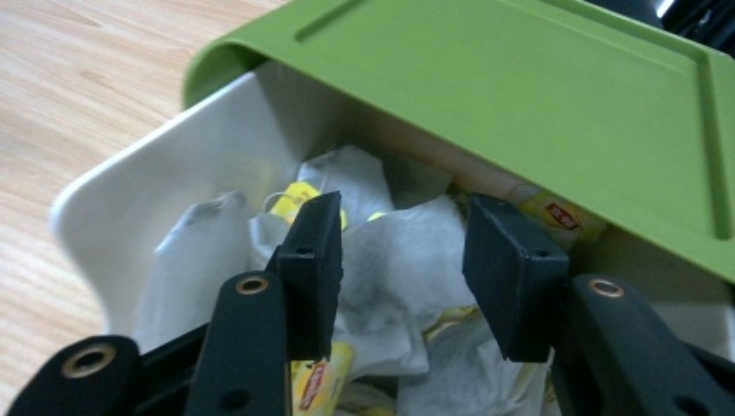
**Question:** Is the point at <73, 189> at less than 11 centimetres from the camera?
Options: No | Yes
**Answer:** Yes

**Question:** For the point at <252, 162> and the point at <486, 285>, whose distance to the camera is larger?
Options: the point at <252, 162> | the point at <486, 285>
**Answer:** the point at <252, 162>

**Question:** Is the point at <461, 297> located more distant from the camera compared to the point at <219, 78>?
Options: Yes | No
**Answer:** Yes

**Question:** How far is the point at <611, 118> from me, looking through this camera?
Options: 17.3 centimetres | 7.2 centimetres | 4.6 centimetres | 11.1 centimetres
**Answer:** 11.1 centimetres

